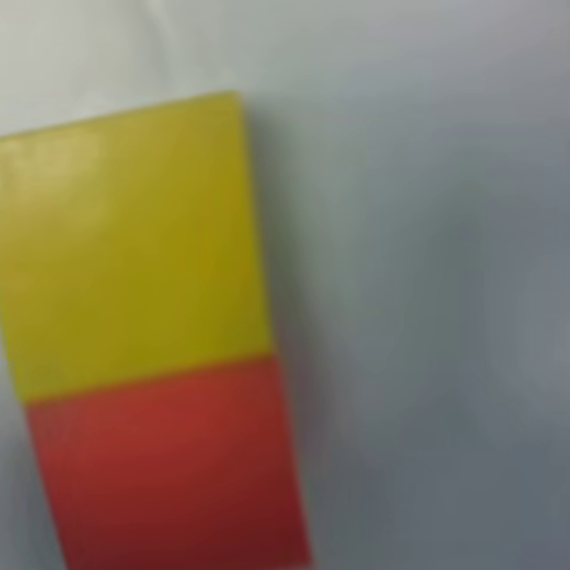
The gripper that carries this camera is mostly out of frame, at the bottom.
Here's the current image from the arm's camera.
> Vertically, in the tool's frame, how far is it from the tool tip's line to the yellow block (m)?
up by 0.030
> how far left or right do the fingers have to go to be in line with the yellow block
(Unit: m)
left by 0.006
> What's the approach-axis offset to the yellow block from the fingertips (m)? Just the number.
0.022
